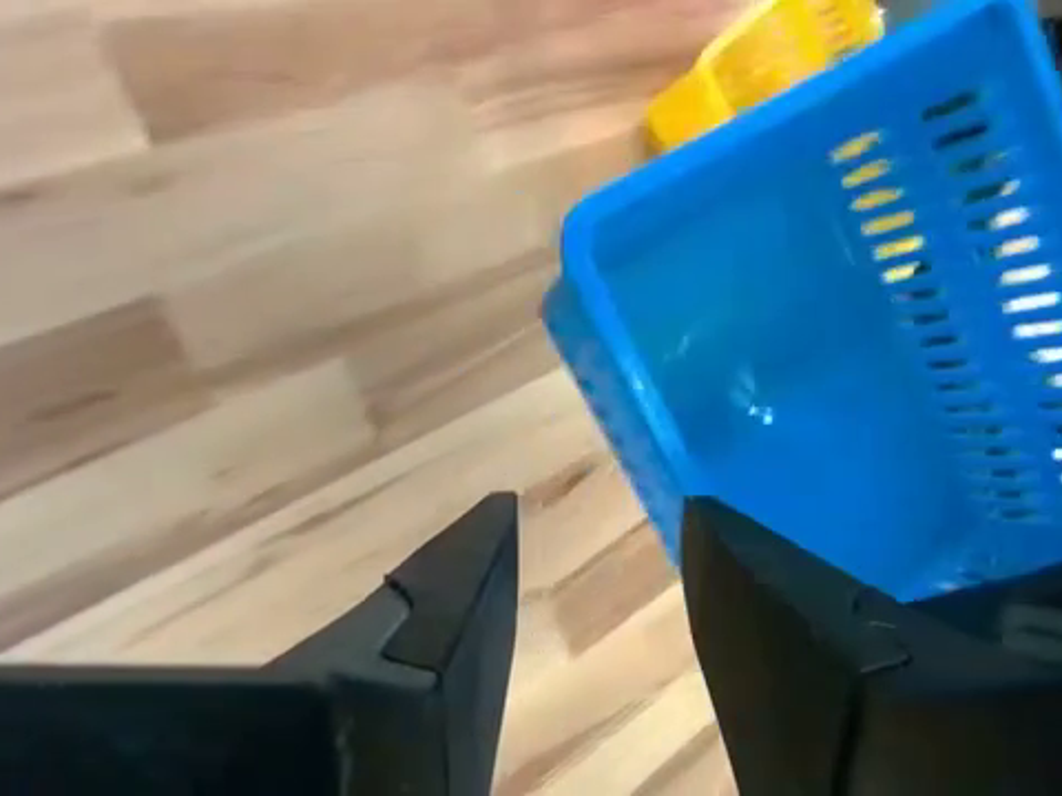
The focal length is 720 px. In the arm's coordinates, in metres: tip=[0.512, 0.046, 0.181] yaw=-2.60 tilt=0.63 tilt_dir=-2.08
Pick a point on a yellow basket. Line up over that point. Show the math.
Yellow basket: at (790, 36)
Going straight down, the gripper lands at: (305, 435)
Gap right in the picture ≈ 0.229 m
Gap up in the picture ≈ 0.191 m
Picture right, in the arm's axes = (cos(yaw), sin(yaw)) = (cos(-2.60), sin(-2.60)) = (-0.857, -0.516)
Picture up, in the arm's axes = (-sin(yaw), cos(yaw)) = (0.516, -0.857)
Move = gap right × picture right + gap up × picture up = 0.229 × (-0.857, -0.516) + 0.191 × (0.516, -0.857) = (-0.098, -0.282) m
New position = tip + move = (0.512, 0.046) + (-0.098, -0.282) = (0.414, -0.236) m
Length of the move = √((-0.098)² + (-0.282)²) = 0.299 m
Lined up before moving (within 0.02 m)? 0.299 ≥ 0.02, so no
